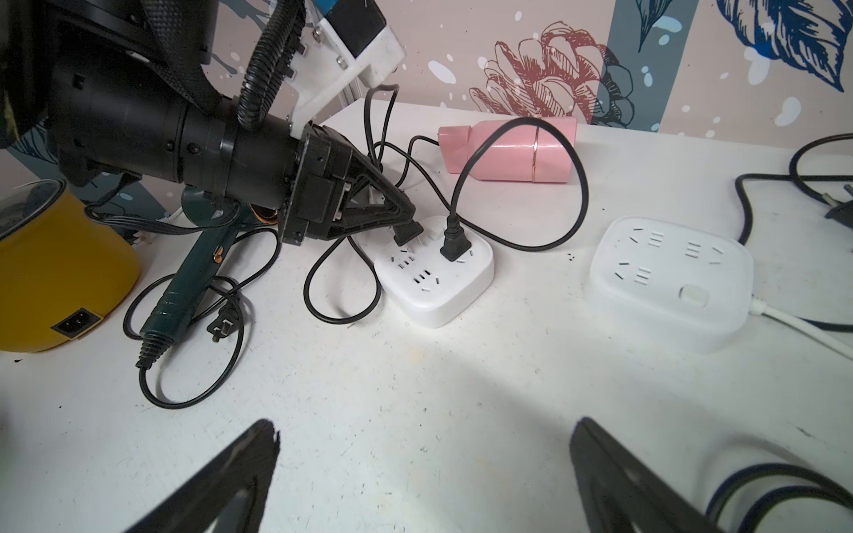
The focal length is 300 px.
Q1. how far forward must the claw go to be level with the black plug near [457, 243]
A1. 0.188 m

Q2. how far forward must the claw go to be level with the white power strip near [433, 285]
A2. 0.164 m

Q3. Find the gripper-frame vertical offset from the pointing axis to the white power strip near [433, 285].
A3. Down: 0.046 m

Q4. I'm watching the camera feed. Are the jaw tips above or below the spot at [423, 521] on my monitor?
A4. Above

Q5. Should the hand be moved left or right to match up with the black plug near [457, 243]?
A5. Right

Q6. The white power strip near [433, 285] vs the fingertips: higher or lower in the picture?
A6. Higher

